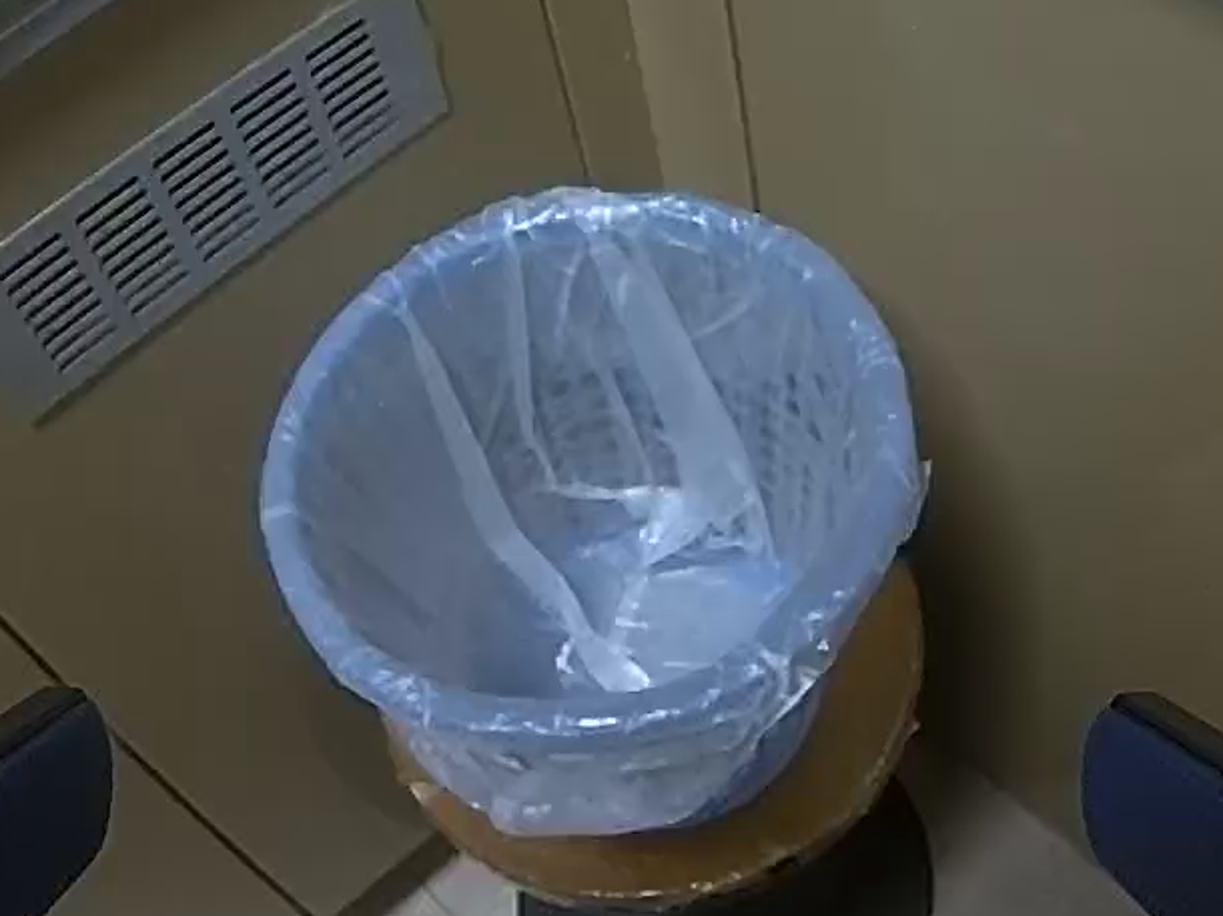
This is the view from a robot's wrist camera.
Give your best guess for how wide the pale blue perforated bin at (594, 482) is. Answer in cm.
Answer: 24.0
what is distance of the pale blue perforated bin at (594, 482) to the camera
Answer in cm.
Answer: 71.5
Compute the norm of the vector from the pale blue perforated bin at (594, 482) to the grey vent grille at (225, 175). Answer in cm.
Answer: 23.7
